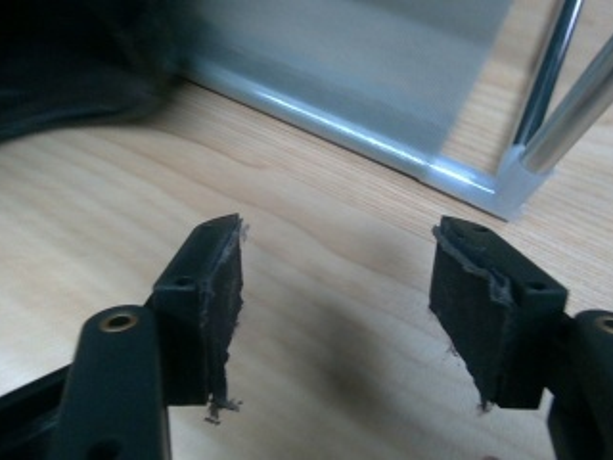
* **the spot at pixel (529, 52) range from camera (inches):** 8
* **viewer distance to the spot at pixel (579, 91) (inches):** 4
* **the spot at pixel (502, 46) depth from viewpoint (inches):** 8
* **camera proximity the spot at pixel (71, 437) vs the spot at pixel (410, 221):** spot at pixel (71, 437)
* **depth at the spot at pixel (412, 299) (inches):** 5
